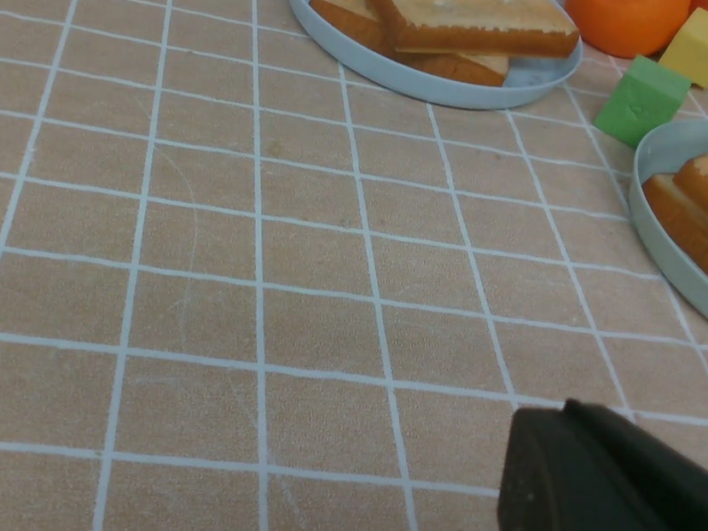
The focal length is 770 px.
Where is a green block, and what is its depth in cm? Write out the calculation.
Location: (645, 102)
Edges: (616, 86), (670, 120)
Apparent size = √((670 − 616)² + (120 − 86)²) = 64 px
True size ≈ 3.5 cm
Depth = focal length × true size / apparent size = 770 × 3.5 / 64 = 42.1 cm
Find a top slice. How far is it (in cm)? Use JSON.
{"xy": [455, 3], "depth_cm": 42.7}
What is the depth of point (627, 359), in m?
0.339
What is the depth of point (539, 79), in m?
0.468
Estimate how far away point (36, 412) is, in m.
0.249
